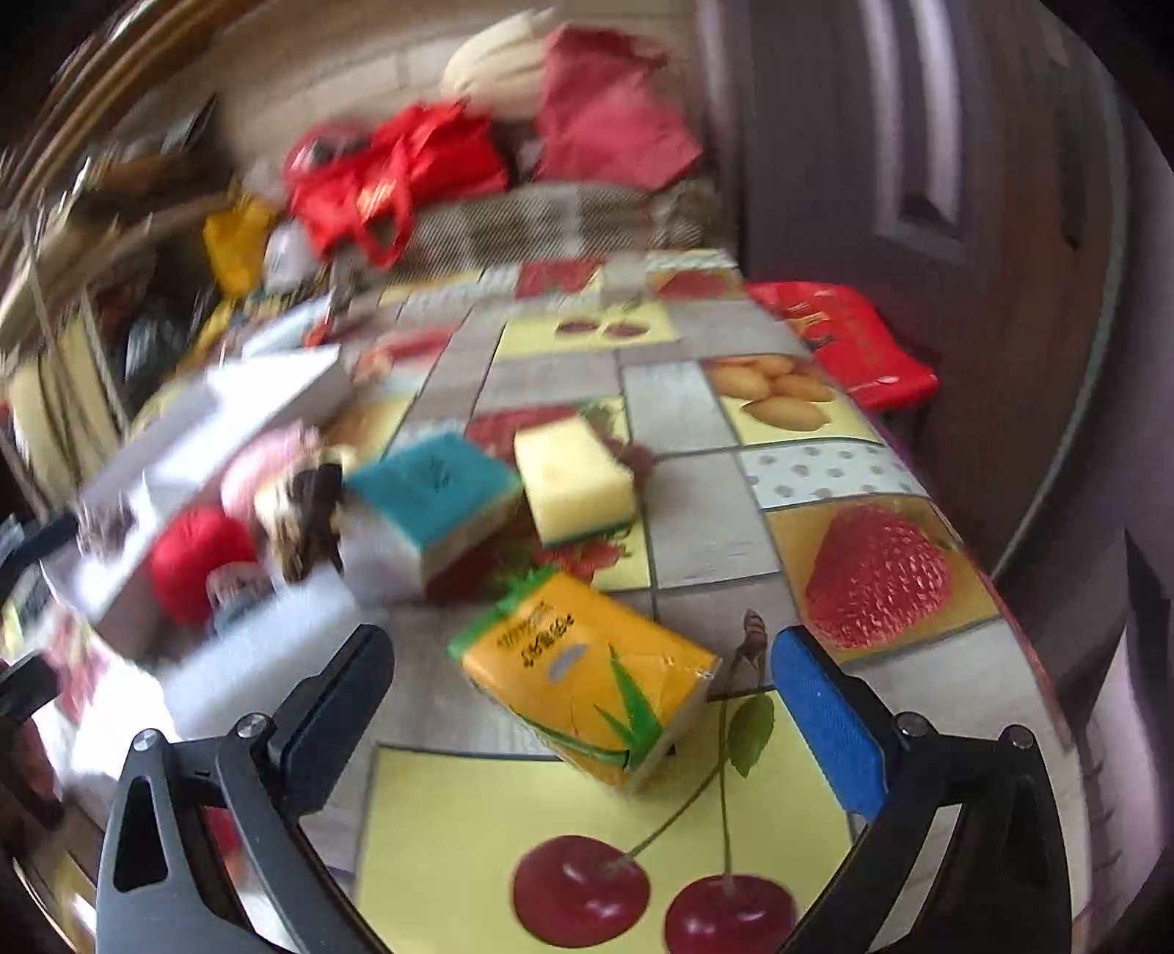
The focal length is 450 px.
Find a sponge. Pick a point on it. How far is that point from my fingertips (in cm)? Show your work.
Where the fingertips would meet: pixel (586, 621), depth ≈ 12.9 cm
Sponge: pixel (577, 488), depth ≈ 19.1 cm
Ahead = object depth - fingertip depth = 19.1 - 12.9 = 6.2 cm
Right of the fingertips ≈ -0.3 cm
Down from the fingertips ≈ -4.0 cm
Distance = sqrt(ahead^2 + right^2 + down^2) = sqrt(6.2^2 + (-0.3)^2 + (-4.0)^2) = 7.4 cm
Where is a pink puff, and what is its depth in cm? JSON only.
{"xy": [263, 459], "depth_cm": 21.8}
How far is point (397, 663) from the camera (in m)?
0.162
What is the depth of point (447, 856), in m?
0.105
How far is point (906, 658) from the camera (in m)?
0.135
